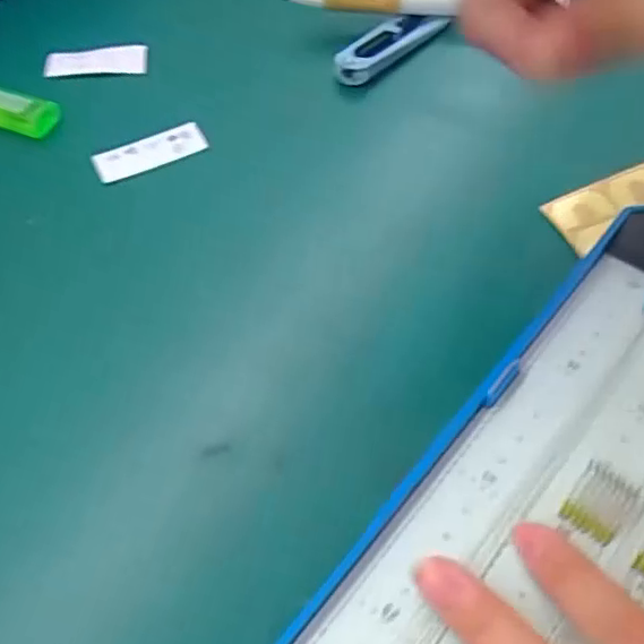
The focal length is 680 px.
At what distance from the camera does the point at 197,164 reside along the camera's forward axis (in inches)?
21.10

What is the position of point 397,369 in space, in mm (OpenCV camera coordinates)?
(63, 39, 563)

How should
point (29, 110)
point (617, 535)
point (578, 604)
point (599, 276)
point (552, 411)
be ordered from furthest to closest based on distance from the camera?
1. point (29, 110)
2. point (599, 276)
3. point (552, 411)
4. point (617, 535)
5. point (578, 604)

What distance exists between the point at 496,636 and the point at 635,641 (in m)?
0.032

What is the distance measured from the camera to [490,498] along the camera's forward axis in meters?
0.208

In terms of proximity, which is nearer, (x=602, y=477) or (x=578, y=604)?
(x=578, y=604)

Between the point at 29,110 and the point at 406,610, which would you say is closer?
the point at 406,610

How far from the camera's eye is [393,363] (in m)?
0.563

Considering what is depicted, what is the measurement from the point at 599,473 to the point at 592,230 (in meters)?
0.106

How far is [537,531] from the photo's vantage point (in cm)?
19.5

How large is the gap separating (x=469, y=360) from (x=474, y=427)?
325 millimetres

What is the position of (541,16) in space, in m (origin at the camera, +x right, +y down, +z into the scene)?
(0.054, -0.075, 0.168)

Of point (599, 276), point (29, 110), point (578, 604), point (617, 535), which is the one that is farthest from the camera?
point (29, 110)

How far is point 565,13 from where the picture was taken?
16.7 cm

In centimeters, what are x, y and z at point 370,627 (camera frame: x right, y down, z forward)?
(1.3, 8.4, 18.8)

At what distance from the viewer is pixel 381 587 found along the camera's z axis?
7.64 inches

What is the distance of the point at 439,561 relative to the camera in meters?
0.188

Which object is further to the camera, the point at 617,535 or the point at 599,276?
the point at 599,276

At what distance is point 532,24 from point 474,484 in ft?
0.428

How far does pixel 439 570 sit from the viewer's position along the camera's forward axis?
0.186m

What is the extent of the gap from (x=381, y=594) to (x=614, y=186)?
18.9cm

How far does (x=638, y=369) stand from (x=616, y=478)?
0.042m

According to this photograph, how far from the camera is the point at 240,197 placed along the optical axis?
54.4cm
